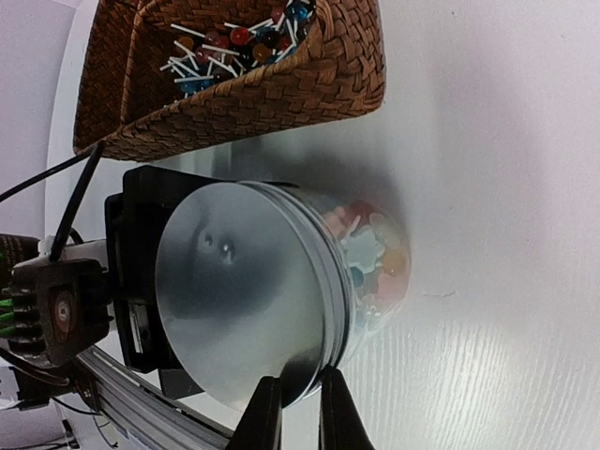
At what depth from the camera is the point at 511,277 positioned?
0.137 metres

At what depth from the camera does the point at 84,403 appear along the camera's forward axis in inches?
16.24

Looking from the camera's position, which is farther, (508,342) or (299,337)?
(508,342)

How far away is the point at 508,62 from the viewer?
0.432 ft

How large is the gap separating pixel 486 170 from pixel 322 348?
0.125m

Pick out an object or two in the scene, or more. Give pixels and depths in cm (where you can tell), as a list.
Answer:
- candies (372, 246): 14.9 cm
- dull silver lid (235, 292): 10.2 cm
- clear jar (394, 282)

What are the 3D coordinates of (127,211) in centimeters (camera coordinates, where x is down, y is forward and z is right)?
(-0.7, 15.2, -8.6)

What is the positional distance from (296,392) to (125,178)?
0.437ft

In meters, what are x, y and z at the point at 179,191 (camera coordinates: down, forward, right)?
(-0.017, 0.151, -0.056)

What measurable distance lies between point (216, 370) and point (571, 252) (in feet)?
0.565

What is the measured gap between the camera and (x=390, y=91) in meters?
0.170

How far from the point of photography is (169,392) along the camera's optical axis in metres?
0.142

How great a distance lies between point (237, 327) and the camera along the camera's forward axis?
10.2cm

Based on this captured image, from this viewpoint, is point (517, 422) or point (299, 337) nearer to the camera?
point (299, 337)

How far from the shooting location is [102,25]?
9.94 inches

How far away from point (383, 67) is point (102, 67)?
0.897 feet

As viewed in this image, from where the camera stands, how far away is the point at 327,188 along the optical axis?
19.4 cm

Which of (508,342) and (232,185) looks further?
(508,342)
